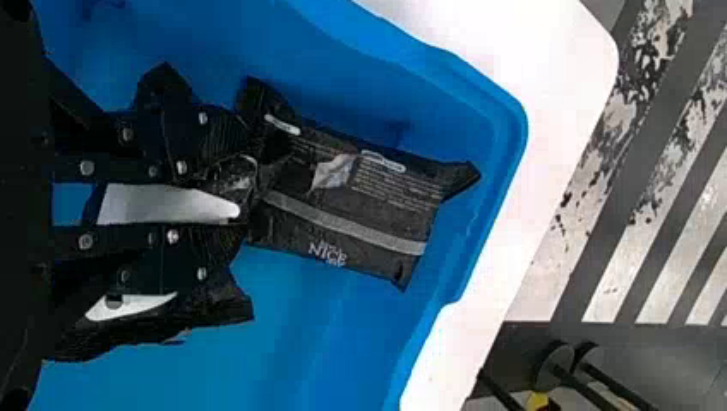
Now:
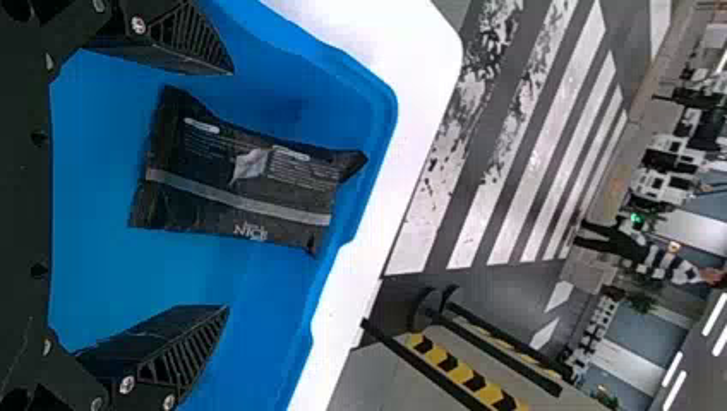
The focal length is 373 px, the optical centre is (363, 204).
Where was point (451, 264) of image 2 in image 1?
[588, 317]
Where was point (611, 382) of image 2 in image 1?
out of view
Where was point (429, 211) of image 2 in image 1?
[561, 252]
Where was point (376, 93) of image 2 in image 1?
[497, 108]
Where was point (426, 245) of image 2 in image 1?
[555, 291]
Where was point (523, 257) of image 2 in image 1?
[690, 319]
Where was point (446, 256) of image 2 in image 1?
[582, 306]
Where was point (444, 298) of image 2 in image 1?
[578, 357]
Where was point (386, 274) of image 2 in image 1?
[506, 321]
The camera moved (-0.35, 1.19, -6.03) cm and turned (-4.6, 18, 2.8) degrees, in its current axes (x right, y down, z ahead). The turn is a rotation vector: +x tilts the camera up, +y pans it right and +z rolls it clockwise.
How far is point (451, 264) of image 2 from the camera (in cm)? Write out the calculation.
Match in image 1: (588, 317)
Lens distortion: small
Without the rotation = (588, 317) rotated by (4.6, -18, -2.8) degrees = (451, 266)
Parallax in y = 266 − 264 = 2 px, too small to triangulate
Depth by eye ≈ 260.3 cm
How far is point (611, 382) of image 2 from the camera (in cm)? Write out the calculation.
Match in image 1: out of view, so can't triangulate
Depth by eye ≈ 1097.4 cm
